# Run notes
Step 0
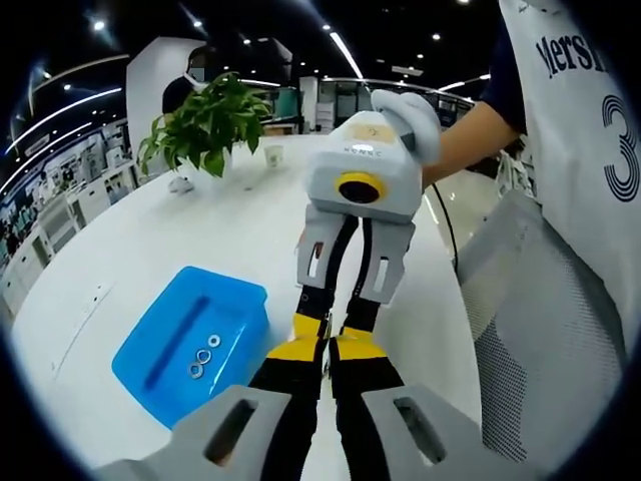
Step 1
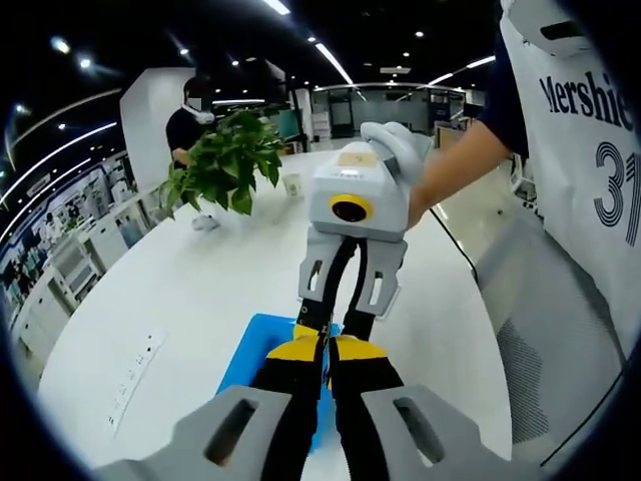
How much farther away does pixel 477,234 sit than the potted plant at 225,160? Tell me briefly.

132.0 cm, approximately.

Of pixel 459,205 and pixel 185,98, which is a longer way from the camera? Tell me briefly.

Farther: pixel 459,205

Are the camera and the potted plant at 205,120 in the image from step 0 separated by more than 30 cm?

yes

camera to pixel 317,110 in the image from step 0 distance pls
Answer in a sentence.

Pixel 317,110 in the image from step 0 sits about 540.2 cm away.

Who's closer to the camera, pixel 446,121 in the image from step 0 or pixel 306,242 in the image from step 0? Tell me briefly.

Pixel 306,242 in the image from step 0, I think.

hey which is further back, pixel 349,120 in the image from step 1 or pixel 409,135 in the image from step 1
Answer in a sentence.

That's pixel 349,120 in the image from step 1.

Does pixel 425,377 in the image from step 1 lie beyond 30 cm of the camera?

no

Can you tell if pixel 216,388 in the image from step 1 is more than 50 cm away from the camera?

no

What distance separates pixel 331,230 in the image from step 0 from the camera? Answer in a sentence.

It's roughly 16.0 cm from the lens.

